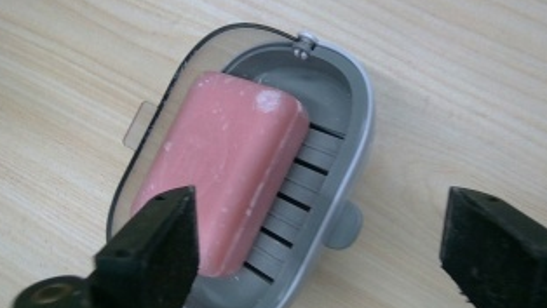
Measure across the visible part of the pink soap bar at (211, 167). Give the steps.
Real size ~ 5.3 cm
Opposite edges: (162, 143), (273, 197)
Apparent size = sqrt((273 - 162)**2 + (197 - 143)**2) = 123 px
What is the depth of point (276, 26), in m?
0.21
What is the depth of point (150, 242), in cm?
7.0
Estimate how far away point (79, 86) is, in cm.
21.5
